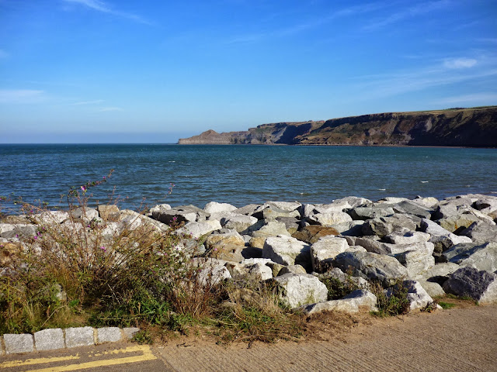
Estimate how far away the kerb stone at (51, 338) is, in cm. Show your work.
Edge pixels: (34, 339), (64, 339)
Physical size ≈ 28.5 cm
Size in pixels = 64 - 34 = 30 px
Focal length ≈ 410 px
Depth = focal length × physical size / size in pixels = 410 × 28.5 / 30 = 389.5 cm
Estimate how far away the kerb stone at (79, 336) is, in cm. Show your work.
Edge pixels: (64, 337), (93, 337)
Physical size ≈ 28.1 cm
Size in pixels = 93 - 64 = 29 px
Depth = focal length × physical size / size in pixels = 410 × 28.1 / 29 = 397.3 cm
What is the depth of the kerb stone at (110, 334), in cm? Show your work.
Edge pixels: (97, 335), (121, 333)
Physical size ≈ 24.7 cm
Size in pixels = √((121 - 97)² + (335 - 333)²) = 24 px
Depth = focal length × physical size / size in pixels = 410 × 24.7 / 24 = 422.0 cm
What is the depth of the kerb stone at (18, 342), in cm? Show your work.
Edge pixels: (4, 343), (34, 344)
Physical size ≈ 27.3 cm
Size in pixels = √((34 - 4)² + (344 - 343)²) = 30 px
Depth = focal length × physical size / size in pixels = 410 × 27.3 / 30 = 373.1 cm
